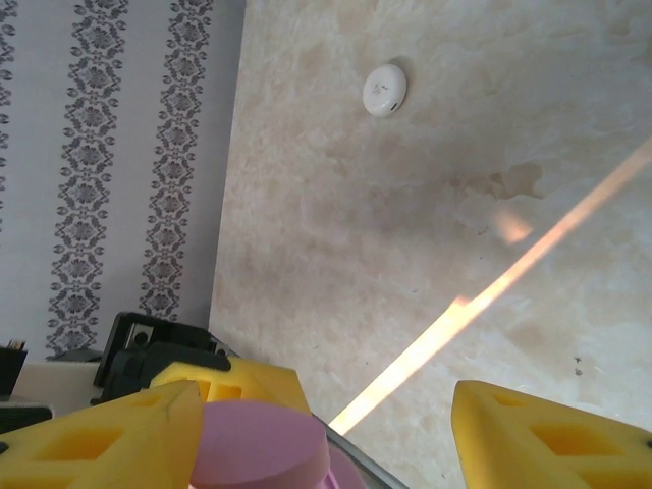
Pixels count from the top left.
(1) How far apart, point to point, are pixel (474, 320) and pixel (141, 406)? (Unit: cm) Number only.
Solution: 28.9
(2) How far apart, point to point, are pixel (390, 299) and pixel (606, 126)? (Unit: cm) Number only.
Solution: 22.0
(3) How far apart, point to point, are pixel (470, 326) and pixel (288, 472)? (Unit: cm) Number only.
Solution: 26.8
(4) Is pixel (288, 472) more than 20 cm from where the picture was taken? (yes/no)
Solution: no
(5) Which one is more in the foreground, pixel (141, 406) or pixel (474, 320)?
Solution: pixel (141, 406)
(6) Who's farther from the camera here, pixel (606, 126) or pixel (491, 307)?
Solution: pixel (491, 307)
(7) distance from camera to pixel (470, 326)? (Unit: cm) Number only.
Solution: 32.2
